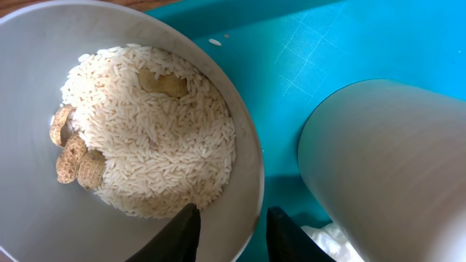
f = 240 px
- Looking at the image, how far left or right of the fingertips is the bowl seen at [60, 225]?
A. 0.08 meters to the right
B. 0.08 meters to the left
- B
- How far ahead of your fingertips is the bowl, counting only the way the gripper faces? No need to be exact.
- 0.01 meters
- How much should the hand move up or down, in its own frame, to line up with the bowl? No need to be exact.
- 0.02 meters down
